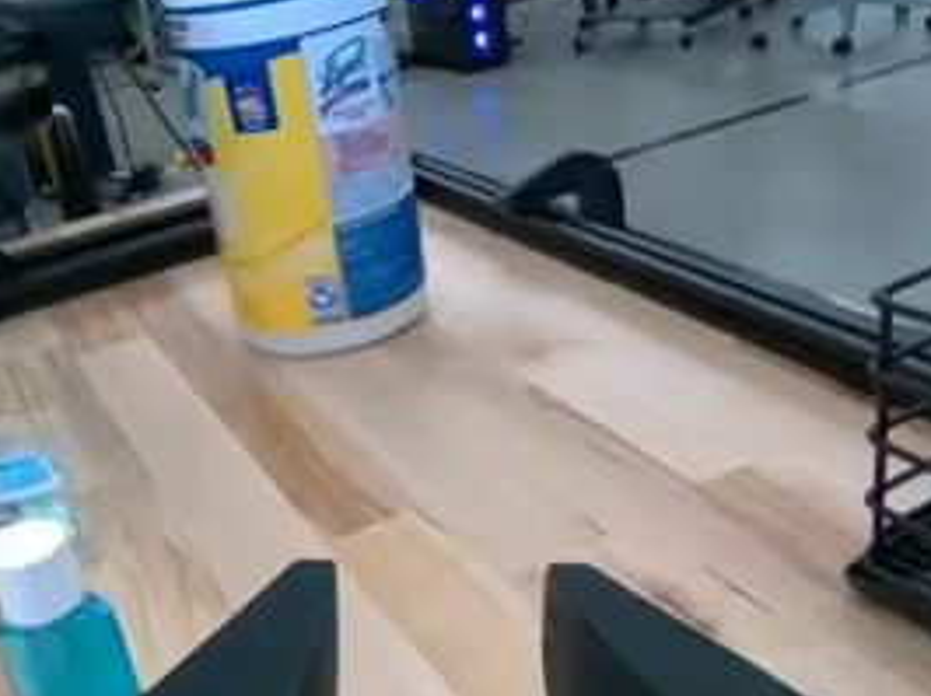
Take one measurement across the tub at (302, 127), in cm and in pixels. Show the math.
True size ≈ 9.1 cm
Edges: (209, 142), (395, 111)
Apparent size = √((395 − 209)² + (142 − 111)²) = 189 px
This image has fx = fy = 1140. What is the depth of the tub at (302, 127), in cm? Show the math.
Distance from the camera = focal length × true size / apparent size = 1140 × 9.1 / 189 = 54.9 cm
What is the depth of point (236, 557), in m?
0.439
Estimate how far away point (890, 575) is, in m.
0.350
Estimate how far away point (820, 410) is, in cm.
45.9
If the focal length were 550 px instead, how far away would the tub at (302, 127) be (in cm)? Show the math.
Distance from the camera = focal length × true size / apparent size = 550 × 9.1 / 189 = 26.5 cm
